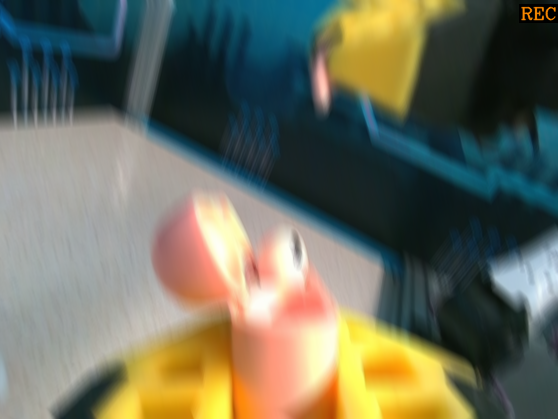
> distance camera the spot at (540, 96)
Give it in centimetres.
15.1
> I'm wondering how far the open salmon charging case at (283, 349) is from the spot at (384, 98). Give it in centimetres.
12.2
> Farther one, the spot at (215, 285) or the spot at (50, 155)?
spot at (50, 155)
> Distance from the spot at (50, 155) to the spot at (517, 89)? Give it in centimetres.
62.6
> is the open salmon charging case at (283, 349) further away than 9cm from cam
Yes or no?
no
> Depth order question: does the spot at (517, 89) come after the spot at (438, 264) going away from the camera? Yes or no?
no
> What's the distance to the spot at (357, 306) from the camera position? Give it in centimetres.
51.5
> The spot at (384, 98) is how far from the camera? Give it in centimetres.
14.6
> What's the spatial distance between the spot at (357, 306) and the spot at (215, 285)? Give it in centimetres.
48.9
